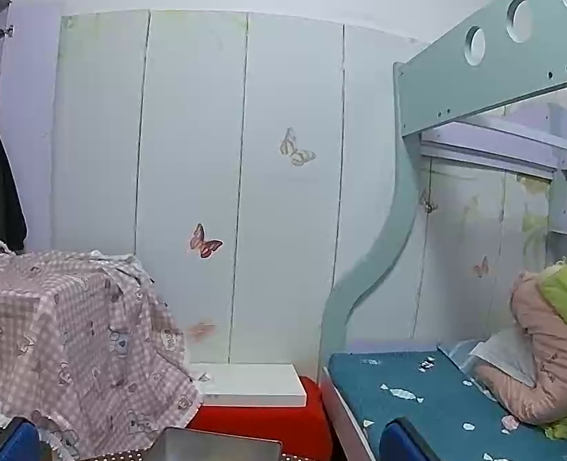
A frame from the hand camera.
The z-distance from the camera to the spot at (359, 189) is 1.71 m.
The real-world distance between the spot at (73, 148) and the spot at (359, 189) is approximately 1.16 m.
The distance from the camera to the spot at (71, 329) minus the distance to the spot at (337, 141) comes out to -0.75 m.
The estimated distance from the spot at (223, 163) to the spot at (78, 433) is 1.12 m.
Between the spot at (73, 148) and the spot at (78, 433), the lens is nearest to the spot at (78, 433).
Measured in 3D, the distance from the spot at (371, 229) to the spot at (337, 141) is 0.38 m.
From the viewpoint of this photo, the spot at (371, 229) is 1.73 m away.
